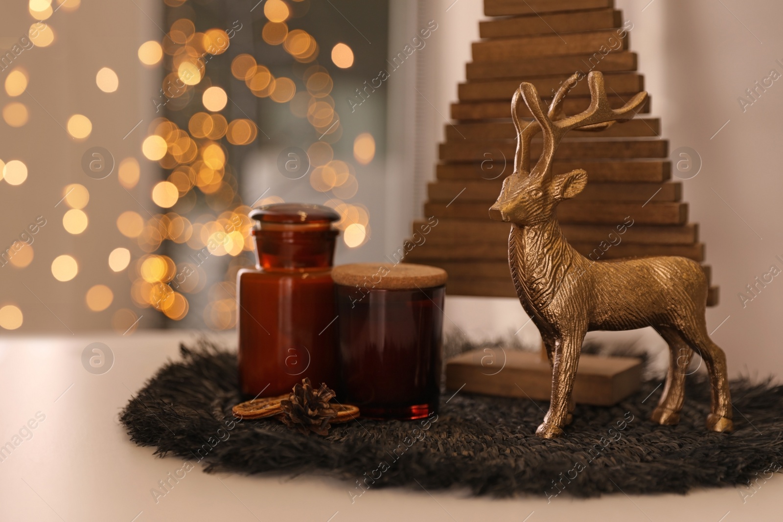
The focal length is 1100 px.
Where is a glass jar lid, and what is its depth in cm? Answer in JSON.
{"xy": [294, 214], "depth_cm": 85.9}
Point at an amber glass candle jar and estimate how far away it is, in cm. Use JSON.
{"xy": [288, 302], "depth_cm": 85.2}
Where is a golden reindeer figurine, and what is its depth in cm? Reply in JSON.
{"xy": [596, 284], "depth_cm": 77.7}
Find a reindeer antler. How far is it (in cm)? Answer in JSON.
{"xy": [561, 121], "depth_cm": 78.0}
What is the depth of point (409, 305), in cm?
82.2
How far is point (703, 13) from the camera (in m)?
1.006
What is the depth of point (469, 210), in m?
0.942
